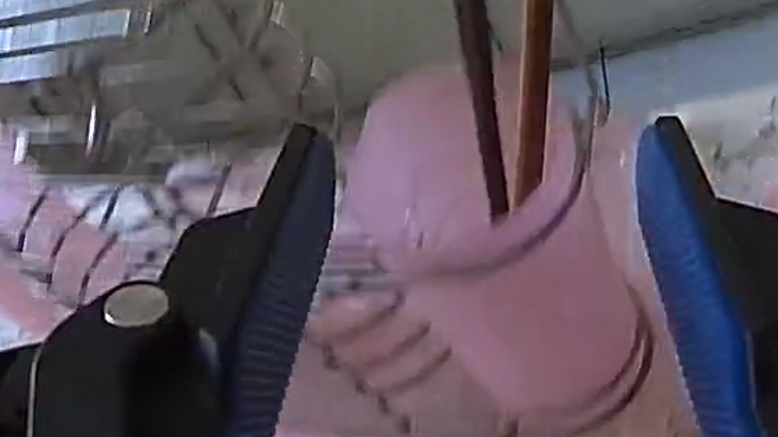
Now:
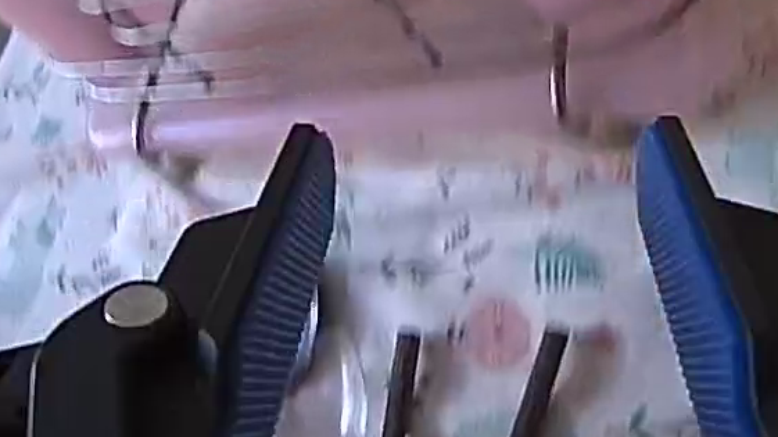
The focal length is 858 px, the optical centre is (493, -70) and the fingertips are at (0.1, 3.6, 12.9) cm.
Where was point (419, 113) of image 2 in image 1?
out of view
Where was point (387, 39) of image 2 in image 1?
[365, 411]
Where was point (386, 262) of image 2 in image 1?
out of view
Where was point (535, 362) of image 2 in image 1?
out of view
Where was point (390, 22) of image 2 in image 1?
[369, 404]
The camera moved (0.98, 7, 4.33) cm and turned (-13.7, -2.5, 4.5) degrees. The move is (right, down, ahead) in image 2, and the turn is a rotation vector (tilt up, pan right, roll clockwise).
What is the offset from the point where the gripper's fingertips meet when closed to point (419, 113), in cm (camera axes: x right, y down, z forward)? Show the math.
In image 1: out of view, so can't triangulate
Estimated depth ≈ 26.5 cm
Right of the camera = (x - centre x) * depth / focal length = (419 - 493) * 26.5 / 858 = -2.3 cm
Down from the camera = (y - centre y) * depth / focal length = (113 - (-70)) * 26.5 / 858 = 5.7 cm
Offset = (right, down, depth) - fingertips = (-2.3, 5.7, 26.5) - (0.1, 3.6, 12.9) = (-2.4, 2.1, 13.6) cm
Between the fingers? no
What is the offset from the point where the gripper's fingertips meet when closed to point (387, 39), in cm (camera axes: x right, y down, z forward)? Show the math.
In image 1: (365, 411)
Lens distortion: too large to triangulate
Estimated depth ≈ 28.2 cm
Right of the camera = (x - centre x) * depth / focal length = (387 - 493) * 28.2 / 858 = -3.5 cm
Down from the camera = (y - centre y) * depth / focal length = (39 - (-70)) * 28.2 / 858 = 3.6 cm
Offset = (right, down, depth) - fingertips = (-3.5, 3.6, 28.2) - (0.1, 3.6, 12.9) = (-3.6, 0.0, 15.3) cm
Between the fingers? no
